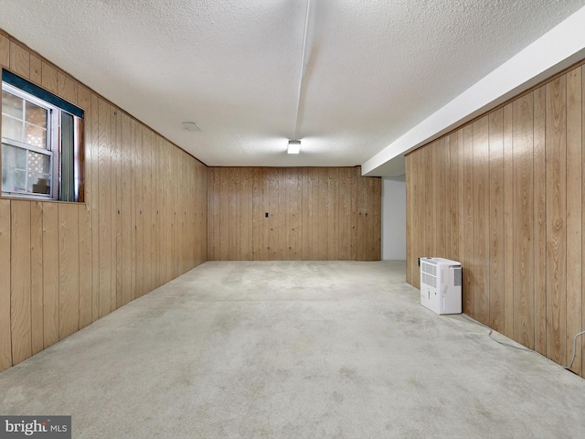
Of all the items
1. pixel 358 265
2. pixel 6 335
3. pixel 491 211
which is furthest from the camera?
pixel 358 265

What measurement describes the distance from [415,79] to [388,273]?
3.88 m

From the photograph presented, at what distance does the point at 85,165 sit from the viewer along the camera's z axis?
2787 millimetres

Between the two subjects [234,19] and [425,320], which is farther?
[425,320]

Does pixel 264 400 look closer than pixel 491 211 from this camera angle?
Yes

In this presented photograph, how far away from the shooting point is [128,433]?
142 cm

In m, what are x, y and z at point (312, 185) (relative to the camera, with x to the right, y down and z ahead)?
(0.50, -0.88, 7.12)

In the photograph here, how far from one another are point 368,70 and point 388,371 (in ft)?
7.99

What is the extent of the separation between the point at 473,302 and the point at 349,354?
1.72 meters

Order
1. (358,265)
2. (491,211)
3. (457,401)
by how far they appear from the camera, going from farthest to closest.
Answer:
(358,265), (491,211), (457,401)

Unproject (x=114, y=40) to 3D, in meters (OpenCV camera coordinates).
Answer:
(-1.30, -1.31, 2.03)

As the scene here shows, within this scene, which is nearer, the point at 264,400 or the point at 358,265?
the point at 264,400

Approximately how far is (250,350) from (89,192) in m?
2.28

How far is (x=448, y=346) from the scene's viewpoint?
2383 mm

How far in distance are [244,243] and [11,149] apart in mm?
5170

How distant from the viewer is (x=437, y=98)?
9.82 feet

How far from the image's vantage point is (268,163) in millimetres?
6594

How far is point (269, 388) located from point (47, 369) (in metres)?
1.63

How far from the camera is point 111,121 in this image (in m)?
3.18

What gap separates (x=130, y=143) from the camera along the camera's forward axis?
11.8ft

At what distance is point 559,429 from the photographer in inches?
56.9

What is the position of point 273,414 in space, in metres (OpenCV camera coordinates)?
(-0.11, 1.10, 1.56)

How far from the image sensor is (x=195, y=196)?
20.4 ft
